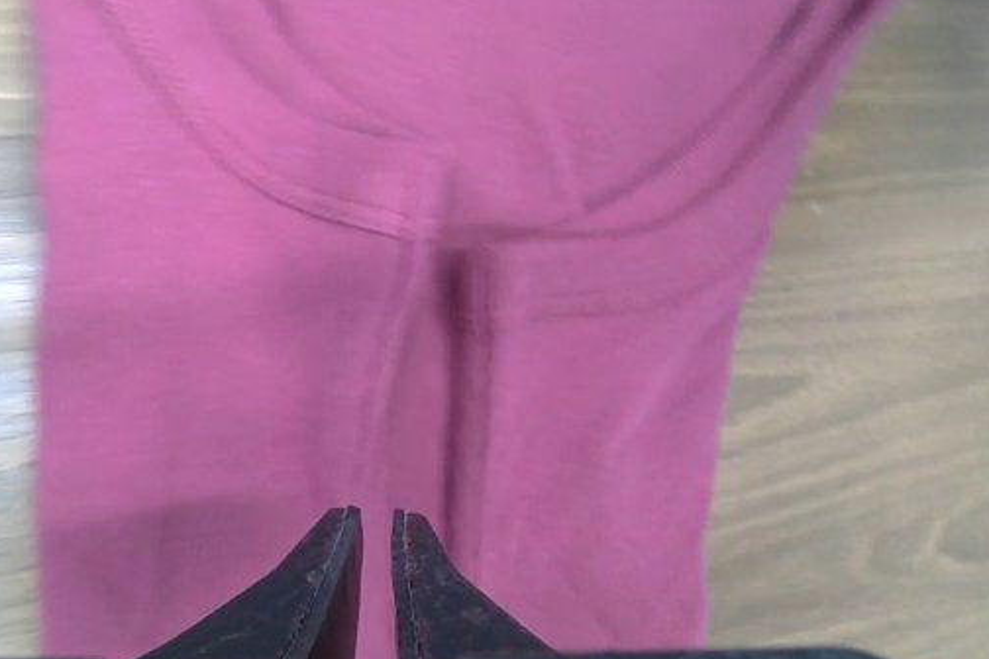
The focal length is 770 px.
the cloth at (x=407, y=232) depth along approach from fingertips	0.081 m
side offset from the jaws to the cloth	0.006 m right
